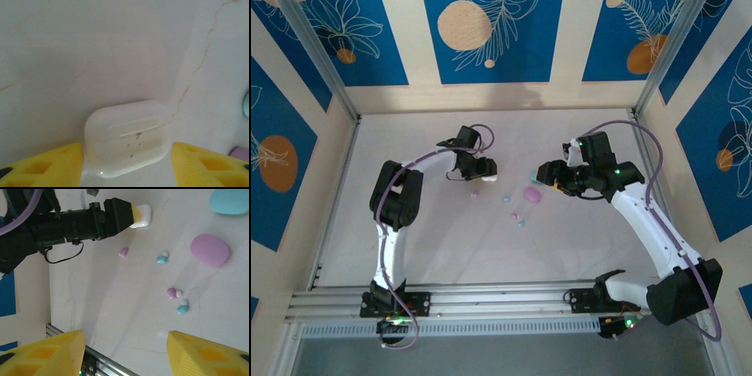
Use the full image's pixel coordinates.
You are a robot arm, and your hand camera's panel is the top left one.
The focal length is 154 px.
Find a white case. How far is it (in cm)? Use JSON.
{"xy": [127, 138], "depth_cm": 8.8}
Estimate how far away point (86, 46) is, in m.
0.09
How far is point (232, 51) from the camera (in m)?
0.15
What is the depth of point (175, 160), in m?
0.08
